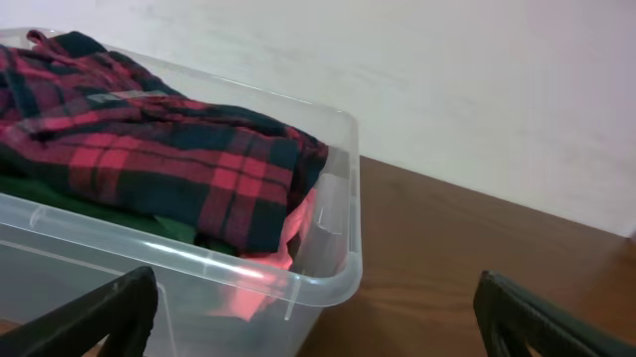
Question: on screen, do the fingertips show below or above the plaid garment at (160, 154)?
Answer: Below.

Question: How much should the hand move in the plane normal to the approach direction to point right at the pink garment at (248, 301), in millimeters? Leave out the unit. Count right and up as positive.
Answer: -37, -65

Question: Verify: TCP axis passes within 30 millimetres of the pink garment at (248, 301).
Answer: No.

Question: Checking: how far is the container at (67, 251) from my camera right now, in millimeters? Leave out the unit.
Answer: 170

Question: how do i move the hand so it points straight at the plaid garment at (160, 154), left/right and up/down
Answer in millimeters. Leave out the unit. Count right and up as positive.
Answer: -96, +2

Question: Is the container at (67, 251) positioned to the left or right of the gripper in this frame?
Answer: left

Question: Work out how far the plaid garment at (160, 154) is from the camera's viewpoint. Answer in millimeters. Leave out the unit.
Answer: 198

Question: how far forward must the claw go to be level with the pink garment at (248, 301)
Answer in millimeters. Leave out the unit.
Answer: 61

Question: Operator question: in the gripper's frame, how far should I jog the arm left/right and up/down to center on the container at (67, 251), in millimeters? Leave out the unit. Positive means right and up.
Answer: -133, -36

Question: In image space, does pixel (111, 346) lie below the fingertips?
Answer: Yes.

